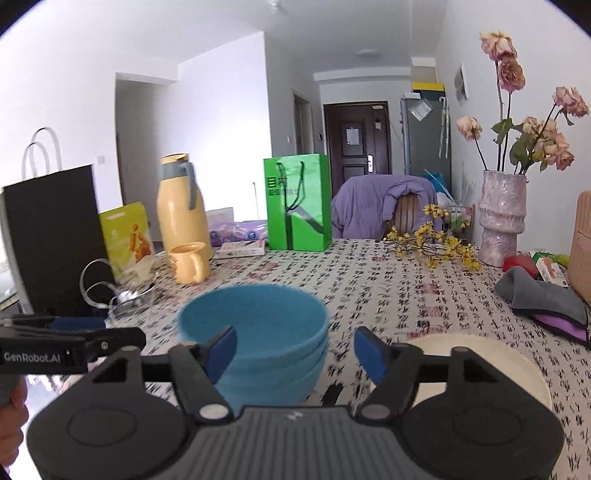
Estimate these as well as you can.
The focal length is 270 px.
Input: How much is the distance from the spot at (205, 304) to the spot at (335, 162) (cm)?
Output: 487.8 cm
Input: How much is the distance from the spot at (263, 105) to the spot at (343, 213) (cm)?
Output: 204.6 cm
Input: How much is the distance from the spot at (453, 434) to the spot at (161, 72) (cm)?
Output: 392.7 cm
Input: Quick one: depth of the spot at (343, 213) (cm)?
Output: 133.0 cm
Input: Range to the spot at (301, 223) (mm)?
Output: 746 mm
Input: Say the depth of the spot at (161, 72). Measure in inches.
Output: 99.3 in
